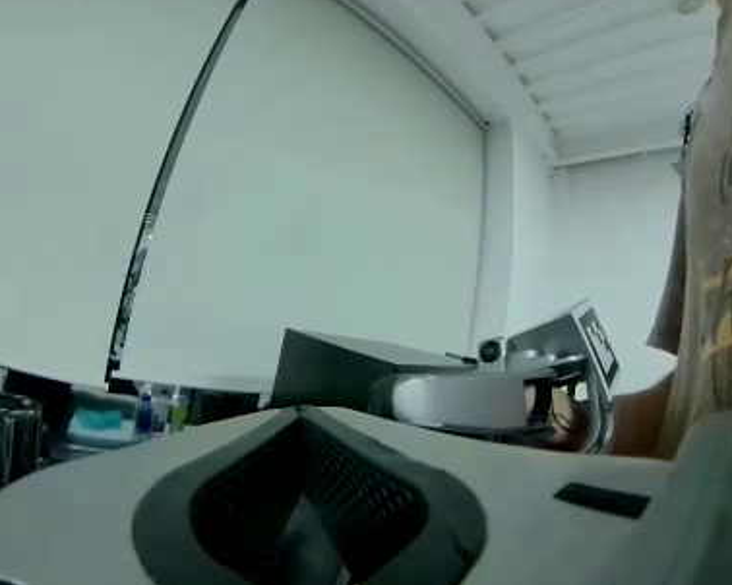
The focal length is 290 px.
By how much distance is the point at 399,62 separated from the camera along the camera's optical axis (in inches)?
50.35

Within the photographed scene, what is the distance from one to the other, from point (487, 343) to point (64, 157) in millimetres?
953

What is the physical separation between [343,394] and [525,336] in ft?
1.195

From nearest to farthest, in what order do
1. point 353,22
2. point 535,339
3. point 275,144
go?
point 535,339 < point 275,144 < point 353,22

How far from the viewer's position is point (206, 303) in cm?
76.1

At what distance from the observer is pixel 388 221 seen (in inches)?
48.86

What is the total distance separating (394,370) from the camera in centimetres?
44.3

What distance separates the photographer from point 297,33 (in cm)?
87.2

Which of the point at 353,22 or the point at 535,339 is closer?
the point at 535,339

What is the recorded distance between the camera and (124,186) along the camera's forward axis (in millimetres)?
571

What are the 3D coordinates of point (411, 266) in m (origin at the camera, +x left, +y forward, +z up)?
(-0.211, 1.361, 0.118)

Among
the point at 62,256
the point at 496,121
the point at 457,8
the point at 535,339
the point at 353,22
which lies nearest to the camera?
the point at 535,339

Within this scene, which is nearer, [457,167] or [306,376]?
[306,376]

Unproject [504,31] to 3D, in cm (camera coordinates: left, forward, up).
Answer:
(-94.2, 136.0, 154.6)

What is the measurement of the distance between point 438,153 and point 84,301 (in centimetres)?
166.9

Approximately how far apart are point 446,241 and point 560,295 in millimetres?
1425

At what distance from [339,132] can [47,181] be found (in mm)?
998

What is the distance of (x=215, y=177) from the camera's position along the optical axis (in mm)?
743

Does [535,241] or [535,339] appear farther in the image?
[535,241]

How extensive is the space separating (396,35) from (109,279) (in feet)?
5.567

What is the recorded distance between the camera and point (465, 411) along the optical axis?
14.3 centimetres

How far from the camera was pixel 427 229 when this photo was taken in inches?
56.31

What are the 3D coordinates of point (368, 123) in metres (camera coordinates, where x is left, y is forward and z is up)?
(-0.034, 1.141, 0.726)
